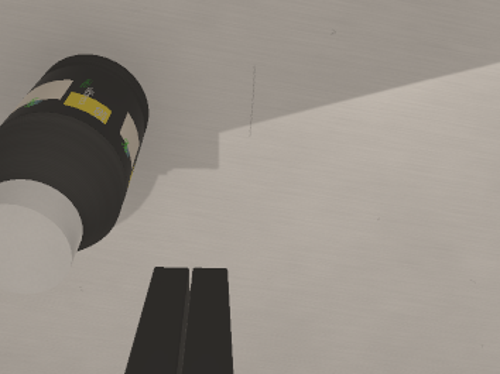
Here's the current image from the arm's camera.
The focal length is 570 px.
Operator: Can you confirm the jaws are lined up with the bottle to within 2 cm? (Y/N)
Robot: N
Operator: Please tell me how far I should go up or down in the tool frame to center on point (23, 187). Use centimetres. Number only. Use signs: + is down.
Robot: -2.6
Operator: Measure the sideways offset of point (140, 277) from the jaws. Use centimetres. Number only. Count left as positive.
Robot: 3.6
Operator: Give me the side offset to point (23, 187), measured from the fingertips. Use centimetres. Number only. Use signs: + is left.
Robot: 4.6
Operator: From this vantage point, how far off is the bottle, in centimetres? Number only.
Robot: 16.1
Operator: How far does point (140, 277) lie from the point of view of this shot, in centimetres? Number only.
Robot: 28.6
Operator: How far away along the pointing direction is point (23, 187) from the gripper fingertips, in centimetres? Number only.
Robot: 1.5
